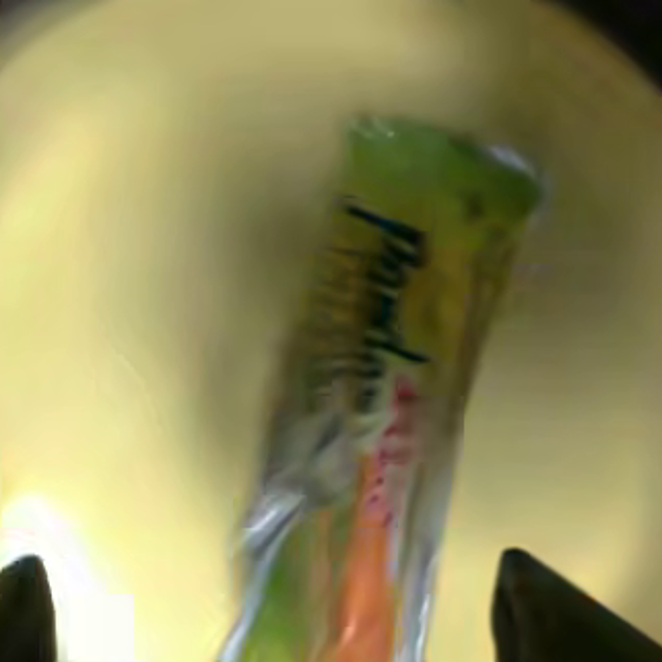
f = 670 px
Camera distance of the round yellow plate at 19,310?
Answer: 148 mm
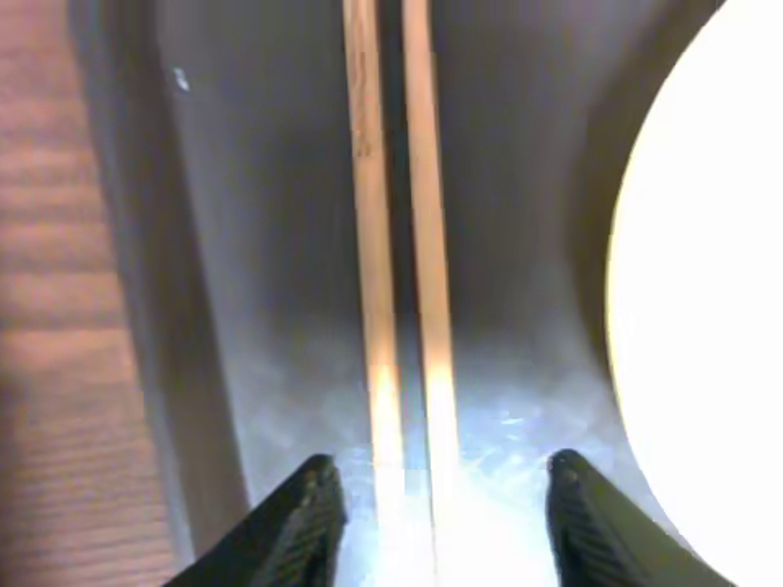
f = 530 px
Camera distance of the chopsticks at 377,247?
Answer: 136 mm
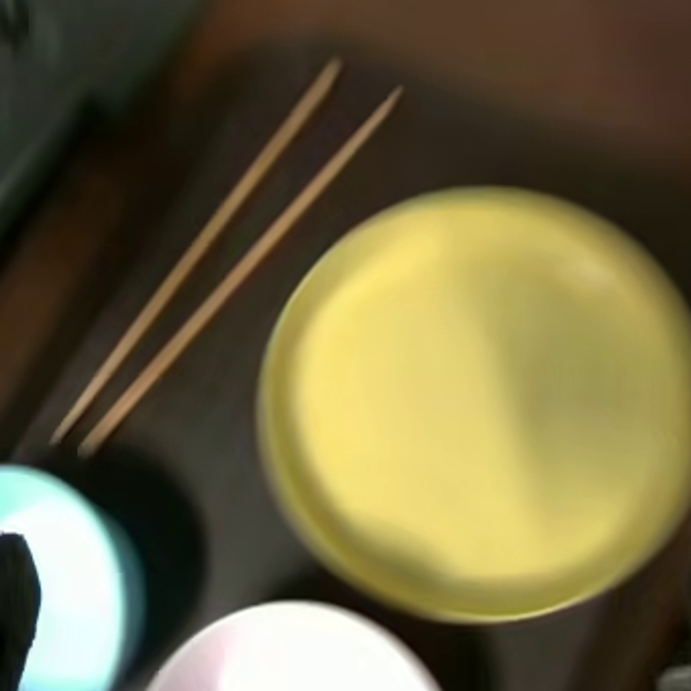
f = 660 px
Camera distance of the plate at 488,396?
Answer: 305 mm
